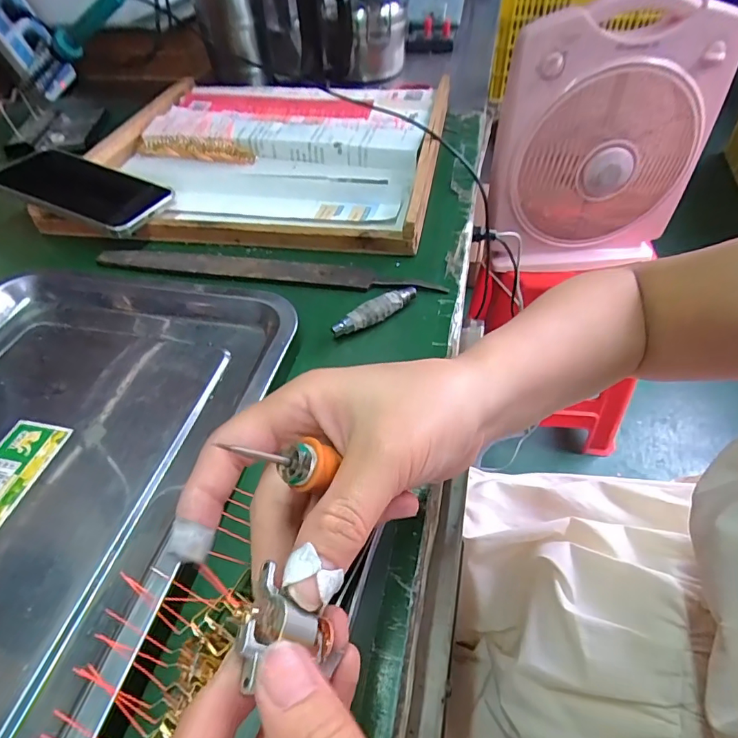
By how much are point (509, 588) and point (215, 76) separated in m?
0.860

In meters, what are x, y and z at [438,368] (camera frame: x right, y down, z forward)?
(0.029, 0.000, 0.194)

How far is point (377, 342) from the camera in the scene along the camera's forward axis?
1.091 feet

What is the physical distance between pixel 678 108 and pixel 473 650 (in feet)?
2.727

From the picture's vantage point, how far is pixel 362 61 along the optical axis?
78.6cm

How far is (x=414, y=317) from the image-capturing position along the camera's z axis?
1.136 feet

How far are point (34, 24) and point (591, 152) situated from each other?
0.832 meters

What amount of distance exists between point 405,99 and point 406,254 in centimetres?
31.4

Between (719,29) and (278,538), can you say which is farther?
(719,29)

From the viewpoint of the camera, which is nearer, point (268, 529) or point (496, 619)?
point (268, 529)

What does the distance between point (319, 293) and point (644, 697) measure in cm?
33.3

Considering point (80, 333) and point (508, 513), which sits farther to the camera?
point (508, 513)

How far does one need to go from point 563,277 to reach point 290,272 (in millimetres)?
672

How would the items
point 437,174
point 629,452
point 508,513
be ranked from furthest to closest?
point 629,452 → point 437,174 → point 508,513

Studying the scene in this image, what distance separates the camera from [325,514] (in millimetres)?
152

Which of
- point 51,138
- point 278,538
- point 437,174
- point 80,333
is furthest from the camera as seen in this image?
point 51,138

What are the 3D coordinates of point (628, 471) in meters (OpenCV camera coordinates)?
(0.625, 0.248, 1.127)

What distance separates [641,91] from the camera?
68.7cm

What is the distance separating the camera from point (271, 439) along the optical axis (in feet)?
0.576

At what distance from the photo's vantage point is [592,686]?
284 mm

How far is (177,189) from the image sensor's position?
1.607 feet

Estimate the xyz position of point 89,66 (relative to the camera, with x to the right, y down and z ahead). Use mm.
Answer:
(-444, -480, 742)

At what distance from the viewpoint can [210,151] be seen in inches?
21.18
